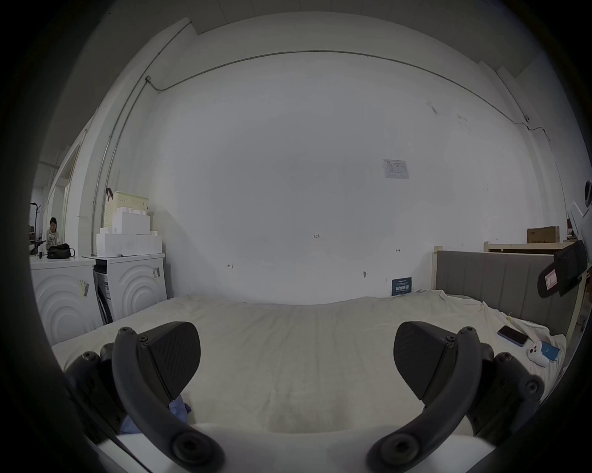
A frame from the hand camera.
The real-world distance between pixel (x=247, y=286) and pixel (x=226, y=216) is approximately 0.56 m.
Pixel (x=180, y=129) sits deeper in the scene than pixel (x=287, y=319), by 0.47 m.
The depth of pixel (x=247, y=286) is 1.22 m.
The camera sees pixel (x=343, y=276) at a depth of 1.17 m.
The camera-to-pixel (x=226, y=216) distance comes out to 1.26 m.
